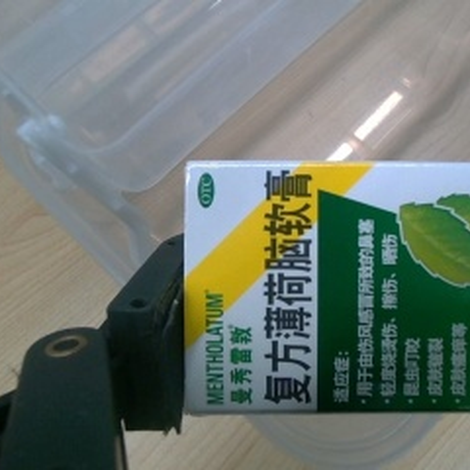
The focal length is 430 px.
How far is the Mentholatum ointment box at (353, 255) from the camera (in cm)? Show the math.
Real size ≈ 4.5 cm
Edges: (353, 163), (353, 410)
Size in pixels = 410 - 163 = 247 px
Depth = focal length × real size / size in pixels = 430 × 4.5 / 247 = 7.8 cm
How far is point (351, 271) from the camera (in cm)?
7.7
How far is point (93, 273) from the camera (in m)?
0.232
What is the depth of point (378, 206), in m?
0.077
